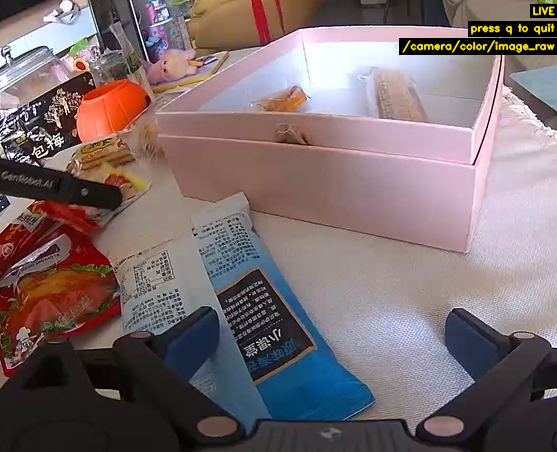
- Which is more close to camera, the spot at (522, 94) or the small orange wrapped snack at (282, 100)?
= small orange wrapped snack at (282, 100)
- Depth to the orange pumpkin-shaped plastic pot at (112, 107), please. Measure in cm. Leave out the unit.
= 59.8
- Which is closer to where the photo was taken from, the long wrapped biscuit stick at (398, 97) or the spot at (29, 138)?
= long wrapped biscuit stick at (398, 97)
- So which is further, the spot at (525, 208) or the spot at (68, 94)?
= spot at (68, 94)
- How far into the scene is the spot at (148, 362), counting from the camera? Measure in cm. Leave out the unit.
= 7.7
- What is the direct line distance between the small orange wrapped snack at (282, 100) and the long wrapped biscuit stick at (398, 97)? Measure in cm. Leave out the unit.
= 10.9
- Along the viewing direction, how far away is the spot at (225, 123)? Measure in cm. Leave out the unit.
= 20.5
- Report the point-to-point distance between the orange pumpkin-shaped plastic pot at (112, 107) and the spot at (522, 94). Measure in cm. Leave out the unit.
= 71.2
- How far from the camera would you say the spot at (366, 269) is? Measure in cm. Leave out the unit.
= 18.1
